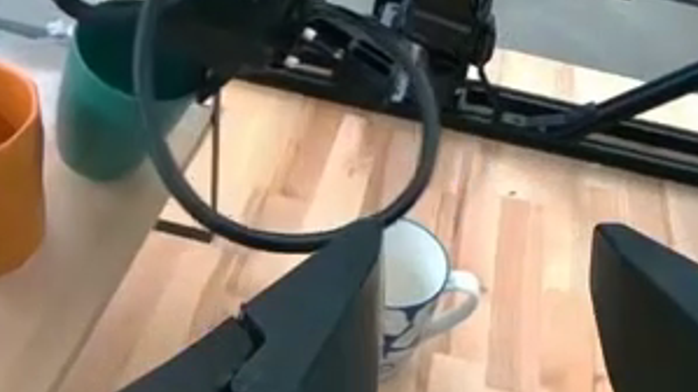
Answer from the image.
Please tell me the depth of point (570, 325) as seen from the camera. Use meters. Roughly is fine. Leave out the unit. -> 0.65
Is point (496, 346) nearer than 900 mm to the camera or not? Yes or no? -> yes
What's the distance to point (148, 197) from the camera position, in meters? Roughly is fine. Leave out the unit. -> 0.50
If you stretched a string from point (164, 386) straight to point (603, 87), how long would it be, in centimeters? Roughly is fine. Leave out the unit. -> 90
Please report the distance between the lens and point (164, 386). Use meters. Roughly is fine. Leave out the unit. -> 0.06
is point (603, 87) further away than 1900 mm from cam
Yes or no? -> no
